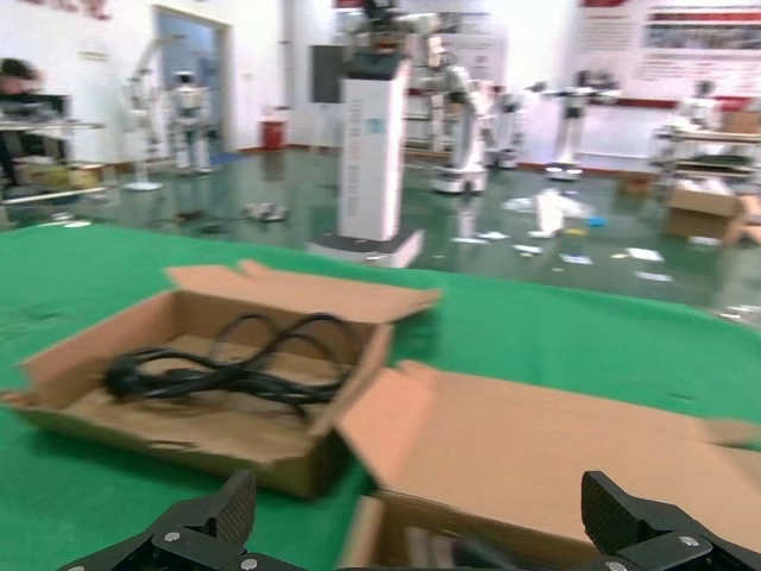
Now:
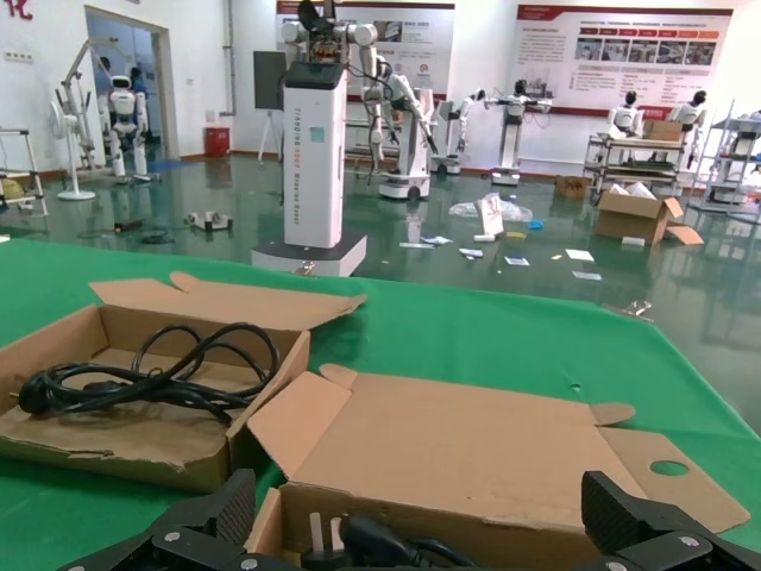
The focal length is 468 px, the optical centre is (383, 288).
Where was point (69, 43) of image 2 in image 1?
[140, 41]
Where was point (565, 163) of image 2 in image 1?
[627, 158]
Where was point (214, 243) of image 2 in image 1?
[270, 234]
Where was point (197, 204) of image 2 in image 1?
[254, 195]
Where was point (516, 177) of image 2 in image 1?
[575, 172]
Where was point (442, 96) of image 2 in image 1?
[500, 88]
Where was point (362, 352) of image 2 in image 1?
[440, 349]
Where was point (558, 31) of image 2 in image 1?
[626, 18]
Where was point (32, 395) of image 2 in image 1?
[116, 378]
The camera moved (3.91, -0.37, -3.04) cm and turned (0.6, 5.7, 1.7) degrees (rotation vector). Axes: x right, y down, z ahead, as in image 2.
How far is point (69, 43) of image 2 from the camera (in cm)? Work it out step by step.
In image 1: (140, 41)
Lens distortion: small
Corrected for the turn = (140, 41) rotated by (-0.6, -5.7, -1.7) degrees = (71, 41)
Shift in x = 71 - 69 = 2 px, too small to triangulate
Depth ~ 495.5 cm
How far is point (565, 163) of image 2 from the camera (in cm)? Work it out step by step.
In image 1: (627, 158)
Lens distortion: small
Corrected for the turn = (627, 158) rotated by (-0.6, -5.7, -1.7) degrees = (566, 163)
Shift in x = 566 - 565 = 1 px, too small to triangulate
Depth ~ 648.1 cm
